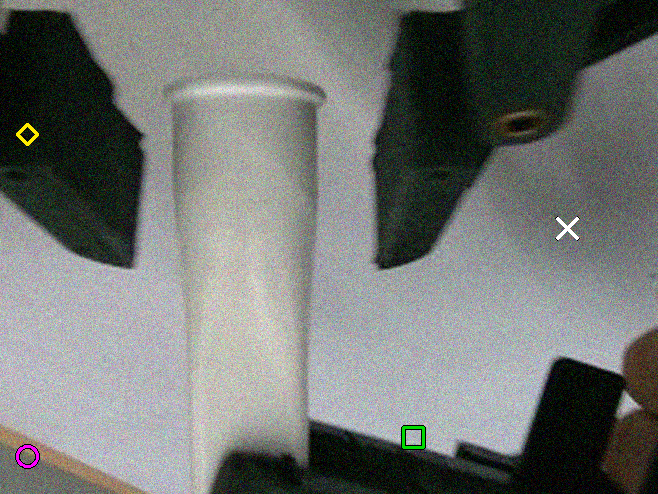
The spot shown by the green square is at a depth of 367 mm.
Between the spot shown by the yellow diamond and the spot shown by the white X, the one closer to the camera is the spot shown by the yellow diamond.
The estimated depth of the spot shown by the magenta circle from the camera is 1371 mm.
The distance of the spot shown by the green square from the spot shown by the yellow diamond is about 340 mm.
